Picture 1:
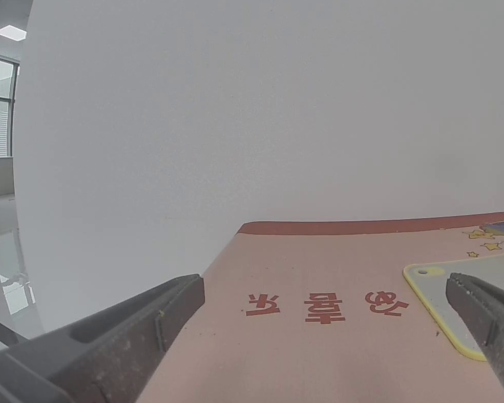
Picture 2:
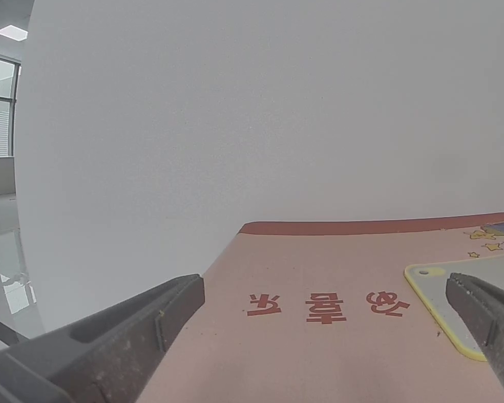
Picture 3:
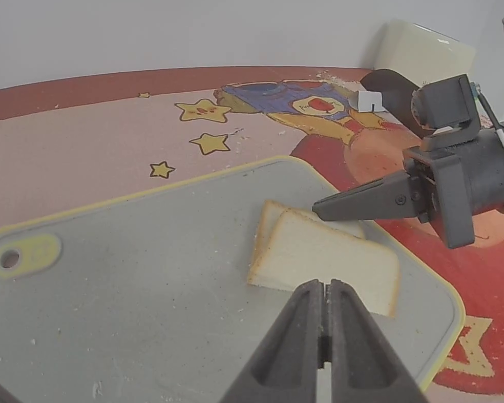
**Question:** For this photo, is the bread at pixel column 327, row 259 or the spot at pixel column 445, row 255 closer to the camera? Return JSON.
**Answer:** {"value": "bread at pixel column 327, row 259"}

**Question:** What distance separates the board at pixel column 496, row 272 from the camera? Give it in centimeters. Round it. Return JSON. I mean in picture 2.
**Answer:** {"value_cm": 27}

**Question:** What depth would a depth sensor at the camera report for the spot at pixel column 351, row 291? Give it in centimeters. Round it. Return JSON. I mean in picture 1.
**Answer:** {"value_cm": 32}

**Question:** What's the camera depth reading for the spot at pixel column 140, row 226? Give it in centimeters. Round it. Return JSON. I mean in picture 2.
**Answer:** {"value_cm": 74}

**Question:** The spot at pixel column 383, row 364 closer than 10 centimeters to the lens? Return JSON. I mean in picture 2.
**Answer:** {"value": false}

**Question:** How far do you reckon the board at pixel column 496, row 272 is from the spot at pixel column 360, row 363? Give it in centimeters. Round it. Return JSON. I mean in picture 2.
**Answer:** {"value_cm": 26}

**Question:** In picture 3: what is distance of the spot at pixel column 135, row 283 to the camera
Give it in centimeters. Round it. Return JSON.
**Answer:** {"value_cm": 15}

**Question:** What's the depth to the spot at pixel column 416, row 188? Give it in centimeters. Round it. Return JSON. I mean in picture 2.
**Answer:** {"value_cm": 57}

